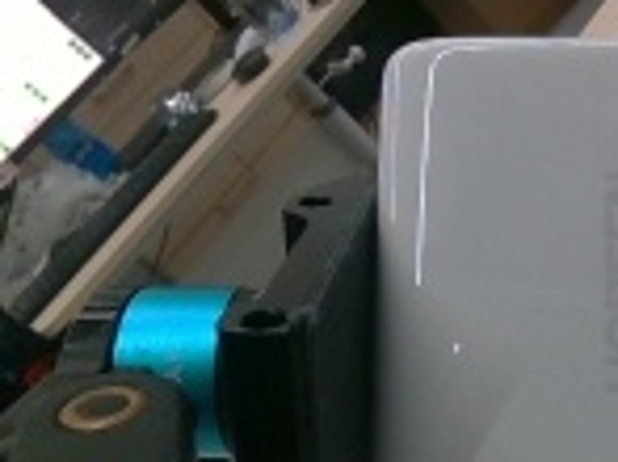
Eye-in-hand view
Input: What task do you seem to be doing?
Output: Handling a white-grey charger
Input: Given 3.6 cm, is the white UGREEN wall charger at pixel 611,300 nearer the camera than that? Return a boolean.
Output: False
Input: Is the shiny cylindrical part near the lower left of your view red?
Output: No, it is bright blue.
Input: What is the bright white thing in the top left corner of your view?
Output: A lit screen
